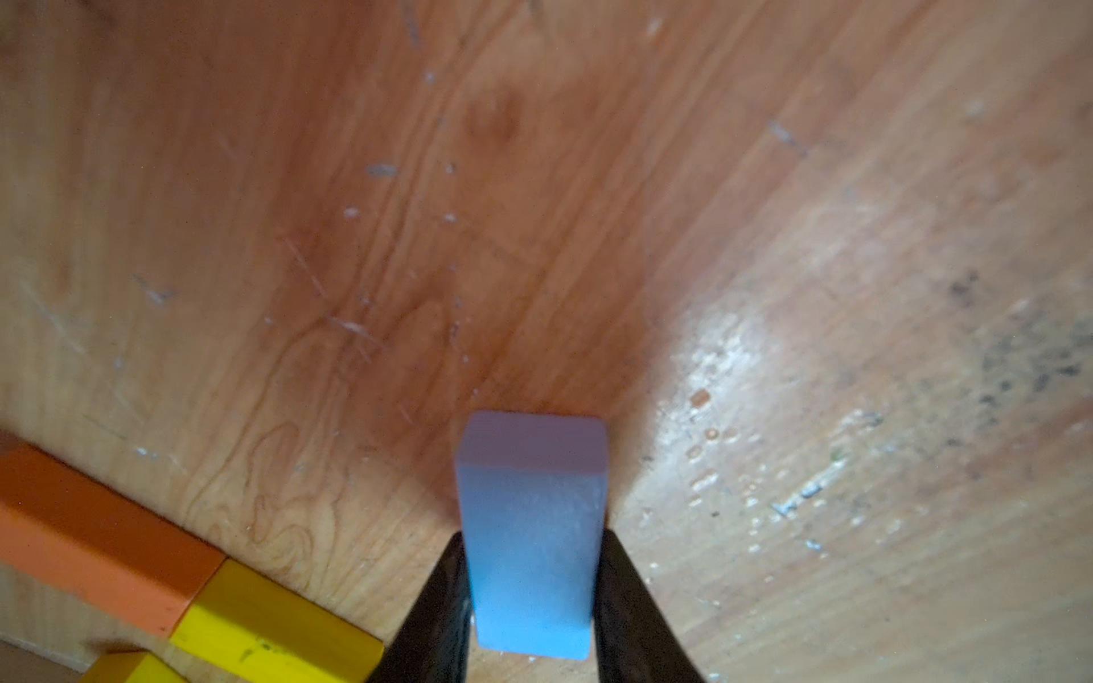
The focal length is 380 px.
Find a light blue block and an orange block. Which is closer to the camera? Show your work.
Light blue block: at (529, 461), depth: about 7.1 cm
Orange block: at (81, 537), depth: about 10.6 cm
Depths: 7.1 < 10.6
Closer: light blue block
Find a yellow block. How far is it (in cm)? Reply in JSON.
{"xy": [248, 624], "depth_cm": 11.8}
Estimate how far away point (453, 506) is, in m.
0.101
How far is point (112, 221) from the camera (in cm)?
7.6
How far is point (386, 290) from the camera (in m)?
0.075
